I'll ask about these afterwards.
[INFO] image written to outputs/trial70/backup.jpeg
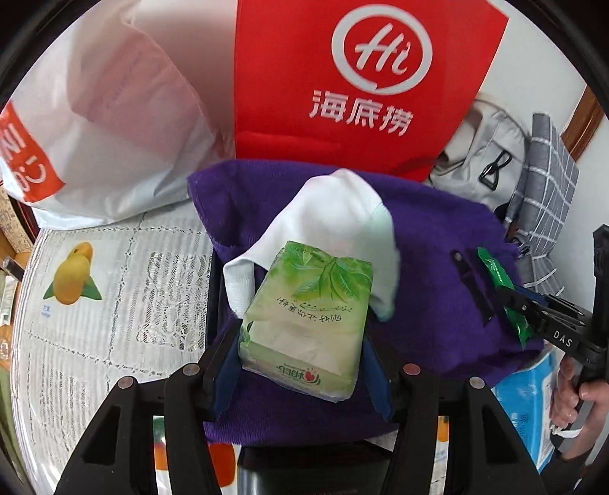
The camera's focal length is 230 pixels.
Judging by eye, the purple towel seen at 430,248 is 8.7 inches from the camera.
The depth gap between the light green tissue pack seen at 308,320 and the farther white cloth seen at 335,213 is 2.3 inches.
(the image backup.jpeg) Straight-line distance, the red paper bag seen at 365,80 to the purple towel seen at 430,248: 7.0 inches.
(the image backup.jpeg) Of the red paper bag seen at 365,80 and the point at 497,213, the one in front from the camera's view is the red paper bag seen at 365,80.
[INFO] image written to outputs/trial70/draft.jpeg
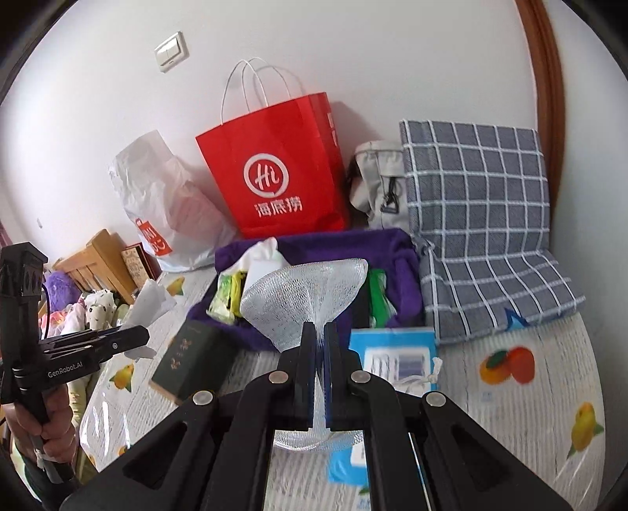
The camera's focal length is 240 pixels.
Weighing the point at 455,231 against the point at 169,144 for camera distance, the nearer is the point at 455,231.
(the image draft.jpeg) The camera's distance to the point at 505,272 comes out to 11.3 inches.
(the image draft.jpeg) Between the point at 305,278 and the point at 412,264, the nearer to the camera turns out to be the point at 305,278.
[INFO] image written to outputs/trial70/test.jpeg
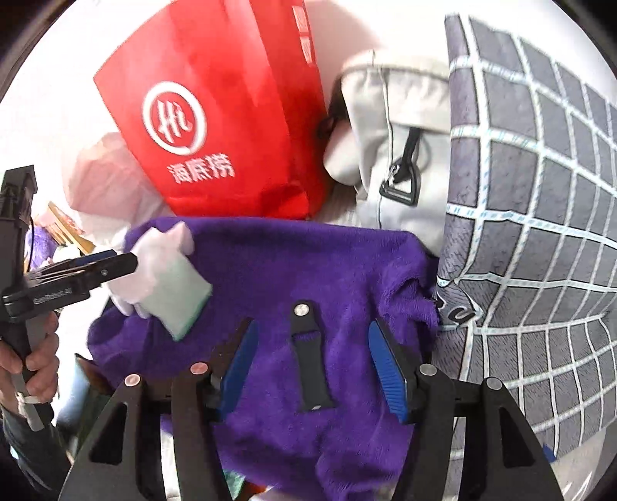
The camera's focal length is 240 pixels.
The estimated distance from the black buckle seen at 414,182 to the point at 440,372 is 5.7 inches.
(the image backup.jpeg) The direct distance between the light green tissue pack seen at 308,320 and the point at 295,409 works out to 2.4 inches.
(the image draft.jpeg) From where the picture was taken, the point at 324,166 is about 14.7 inches away.
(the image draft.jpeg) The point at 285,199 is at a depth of 16.8 inches.
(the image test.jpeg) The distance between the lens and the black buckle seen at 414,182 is 6.5 inches.
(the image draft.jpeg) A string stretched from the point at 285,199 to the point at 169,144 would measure 15.3 inches.
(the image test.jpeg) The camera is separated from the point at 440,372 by 2.7 inches.
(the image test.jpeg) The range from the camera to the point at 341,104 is 7.6 inches.
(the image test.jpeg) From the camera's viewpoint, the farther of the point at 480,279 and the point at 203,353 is the point at 203,353.
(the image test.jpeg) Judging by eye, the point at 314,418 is 5.7 inches from the camera.
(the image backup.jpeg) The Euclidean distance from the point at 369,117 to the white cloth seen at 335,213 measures 4.1 inches.
